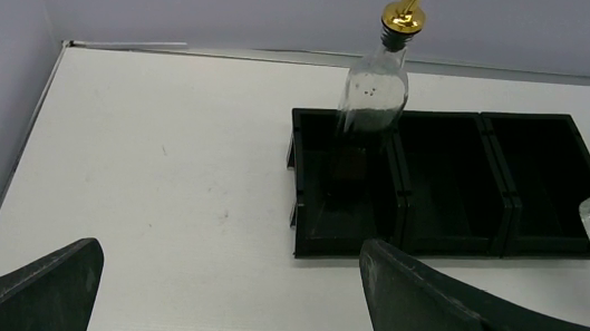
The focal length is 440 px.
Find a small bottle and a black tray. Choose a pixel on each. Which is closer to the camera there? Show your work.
Small bottle: at (375, 97), depth: about 41.5 cm
Black tray: at (446, 194), depth: about 57.8 cm
Comparison: 41.5 < 57.8
Closer to the camera: small bottle
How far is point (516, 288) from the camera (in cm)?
51.4
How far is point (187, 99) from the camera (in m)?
0.66
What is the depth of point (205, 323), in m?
0.48
